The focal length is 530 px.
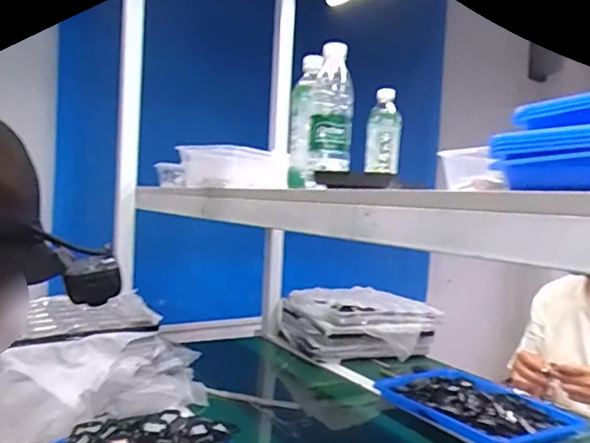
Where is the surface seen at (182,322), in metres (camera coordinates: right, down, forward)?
(-0.399, 0.358, 1.885)

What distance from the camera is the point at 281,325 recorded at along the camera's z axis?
4.648 feet

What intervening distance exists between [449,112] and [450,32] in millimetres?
360

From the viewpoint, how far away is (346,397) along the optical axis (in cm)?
126.8

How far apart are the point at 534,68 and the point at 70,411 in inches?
99.97

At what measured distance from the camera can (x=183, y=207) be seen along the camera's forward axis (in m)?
1.35

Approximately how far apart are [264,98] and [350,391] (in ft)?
2.87

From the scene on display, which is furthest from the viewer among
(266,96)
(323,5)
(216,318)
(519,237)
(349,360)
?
(216,318)

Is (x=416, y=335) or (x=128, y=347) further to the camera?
(x=416, y=335)

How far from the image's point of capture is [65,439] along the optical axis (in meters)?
0.76

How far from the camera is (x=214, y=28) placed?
4.562ft

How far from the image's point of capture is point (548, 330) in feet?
4.02

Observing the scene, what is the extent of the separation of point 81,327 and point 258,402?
1.195 feet

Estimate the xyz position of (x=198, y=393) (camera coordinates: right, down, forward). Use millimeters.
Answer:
(-178, 317, 982)

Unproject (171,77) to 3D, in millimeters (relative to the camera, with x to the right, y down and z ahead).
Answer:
(-287, -334, 1234)

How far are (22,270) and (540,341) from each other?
3.750 ft

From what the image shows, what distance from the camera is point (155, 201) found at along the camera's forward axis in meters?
1.28

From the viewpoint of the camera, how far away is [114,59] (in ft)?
4.68

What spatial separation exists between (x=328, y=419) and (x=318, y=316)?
0.25 m

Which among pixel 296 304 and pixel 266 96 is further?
pixel 266 96

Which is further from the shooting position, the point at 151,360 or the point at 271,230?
the point at 271,230

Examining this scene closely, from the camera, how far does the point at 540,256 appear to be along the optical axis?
16.11 inches

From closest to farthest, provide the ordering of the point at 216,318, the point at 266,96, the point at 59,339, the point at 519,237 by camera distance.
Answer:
the point at 519,237
the point at 59,339
the point at 266,96
the point at 216,318
